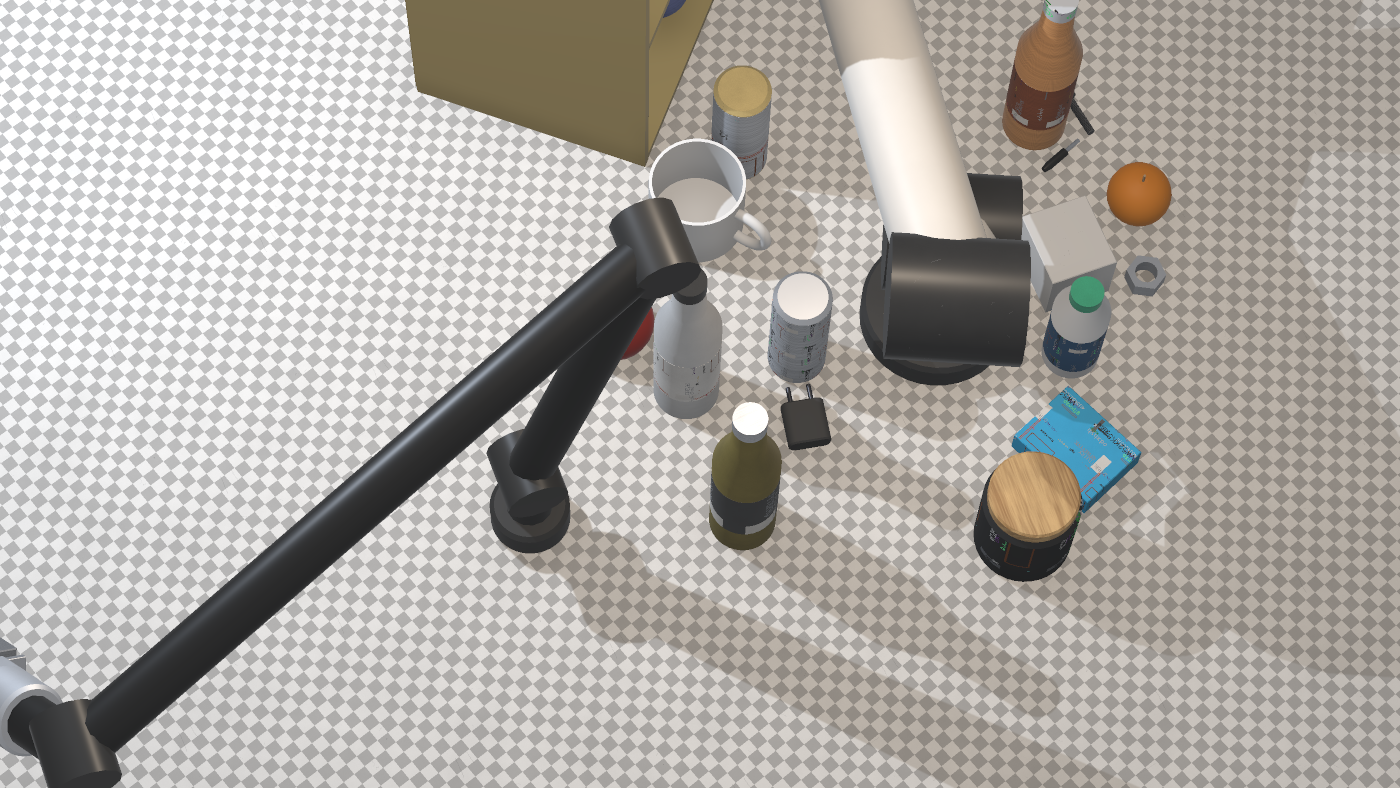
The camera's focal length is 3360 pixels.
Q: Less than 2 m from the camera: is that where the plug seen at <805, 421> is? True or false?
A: False.
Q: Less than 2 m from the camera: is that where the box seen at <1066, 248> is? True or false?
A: False.
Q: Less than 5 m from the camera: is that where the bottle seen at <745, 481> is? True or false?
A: True.
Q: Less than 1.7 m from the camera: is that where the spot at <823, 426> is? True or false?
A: False.
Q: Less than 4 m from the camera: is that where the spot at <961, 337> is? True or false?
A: True.
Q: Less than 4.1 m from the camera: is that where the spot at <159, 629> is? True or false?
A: True.
